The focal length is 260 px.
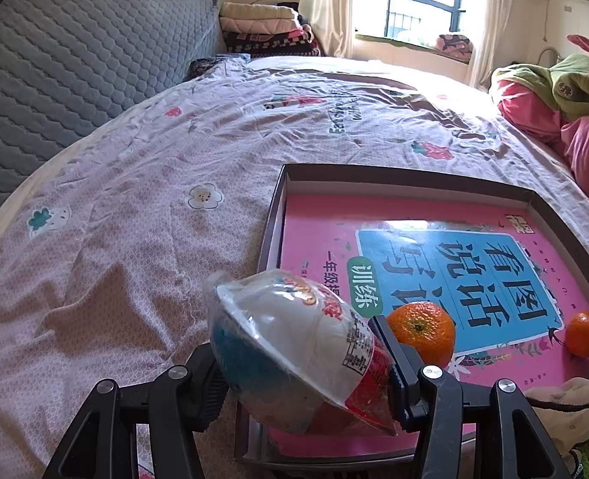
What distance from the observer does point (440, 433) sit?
4.4 cm

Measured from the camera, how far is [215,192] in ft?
0.770

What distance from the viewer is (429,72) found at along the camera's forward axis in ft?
6.836

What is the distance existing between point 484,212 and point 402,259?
5.37 inches

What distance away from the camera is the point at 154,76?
2.346ft

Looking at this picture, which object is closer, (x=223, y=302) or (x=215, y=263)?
(x=223, y=302)

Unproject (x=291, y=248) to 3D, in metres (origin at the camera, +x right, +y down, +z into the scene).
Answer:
(-0.002, 0.006, 0.193)

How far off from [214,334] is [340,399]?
0.043 metres

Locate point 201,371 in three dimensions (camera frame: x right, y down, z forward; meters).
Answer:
(-0.031, 0.043, 0.075)

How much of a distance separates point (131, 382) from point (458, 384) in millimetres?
160

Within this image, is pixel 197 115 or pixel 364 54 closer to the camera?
pixel 197 115

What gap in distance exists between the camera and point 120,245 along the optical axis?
180 millimetres

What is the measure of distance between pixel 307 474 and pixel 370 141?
1.200 ft

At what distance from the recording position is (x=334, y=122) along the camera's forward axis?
38.4 cm

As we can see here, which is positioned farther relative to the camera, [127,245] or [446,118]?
[446,118]

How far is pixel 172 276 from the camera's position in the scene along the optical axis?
17.2cm

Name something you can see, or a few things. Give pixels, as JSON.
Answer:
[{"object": "grey quilted headboard", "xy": [77, 61]}]

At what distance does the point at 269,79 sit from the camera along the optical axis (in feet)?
2.008
